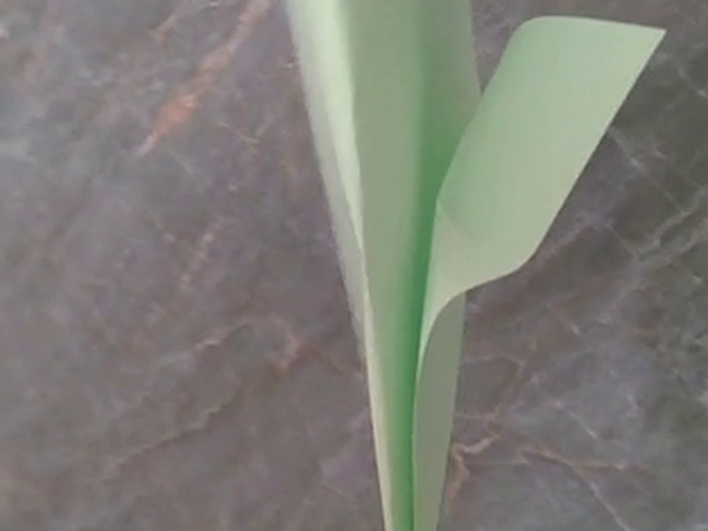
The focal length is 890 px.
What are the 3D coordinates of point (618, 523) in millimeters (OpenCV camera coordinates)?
(63, 61, 204)

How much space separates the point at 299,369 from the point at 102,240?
0.353 ft

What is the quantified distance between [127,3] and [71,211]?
0.266 feet

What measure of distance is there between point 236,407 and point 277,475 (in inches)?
1.07

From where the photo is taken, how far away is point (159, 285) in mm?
312

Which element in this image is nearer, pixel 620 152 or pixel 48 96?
pixel 620 152

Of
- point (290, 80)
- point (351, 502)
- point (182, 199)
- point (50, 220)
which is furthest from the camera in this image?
point (50, 220)

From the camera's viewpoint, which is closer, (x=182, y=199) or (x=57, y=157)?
(x=182, y=199)

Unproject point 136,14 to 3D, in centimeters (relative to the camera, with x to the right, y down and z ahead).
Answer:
(-8.0, -9.2, 33.9)

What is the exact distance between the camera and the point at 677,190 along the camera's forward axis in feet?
0.678

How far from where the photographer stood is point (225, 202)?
0.977 ft

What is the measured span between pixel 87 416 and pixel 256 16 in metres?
0.155

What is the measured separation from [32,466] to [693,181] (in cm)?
26.4

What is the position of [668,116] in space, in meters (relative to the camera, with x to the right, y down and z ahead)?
(0.075, -0.035, 0.210)

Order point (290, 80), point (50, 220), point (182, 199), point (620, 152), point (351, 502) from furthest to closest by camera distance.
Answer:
point (50, 220)
point (182, 199)
point (290, 80)
point (351, 502)
point (620, 152)

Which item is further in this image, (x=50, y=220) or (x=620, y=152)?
(x=50, y=220)

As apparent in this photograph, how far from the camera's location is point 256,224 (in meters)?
0.288

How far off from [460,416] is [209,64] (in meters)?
0.154

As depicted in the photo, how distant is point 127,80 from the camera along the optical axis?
33.7 centimetres

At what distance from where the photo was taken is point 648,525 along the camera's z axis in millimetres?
200

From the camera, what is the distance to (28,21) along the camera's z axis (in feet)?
1.253

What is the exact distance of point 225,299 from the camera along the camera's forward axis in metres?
0.292

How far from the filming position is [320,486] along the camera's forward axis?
259 mm
